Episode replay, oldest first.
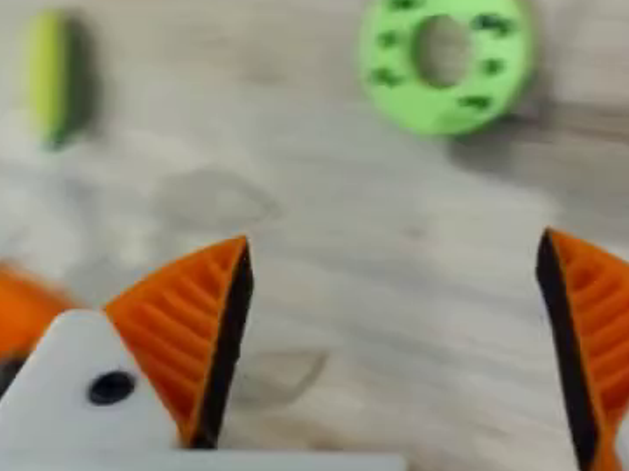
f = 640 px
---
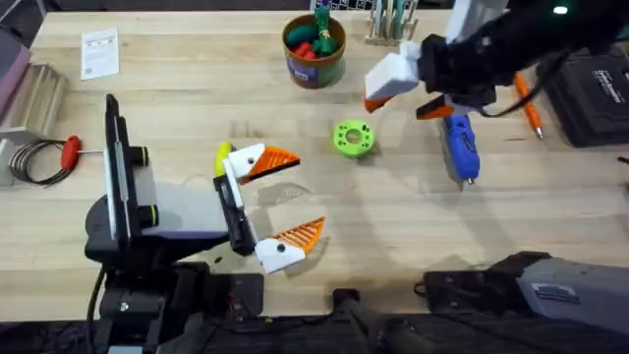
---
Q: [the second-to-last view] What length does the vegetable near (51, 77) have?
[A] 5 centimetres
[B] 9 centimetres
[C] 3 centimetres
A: B
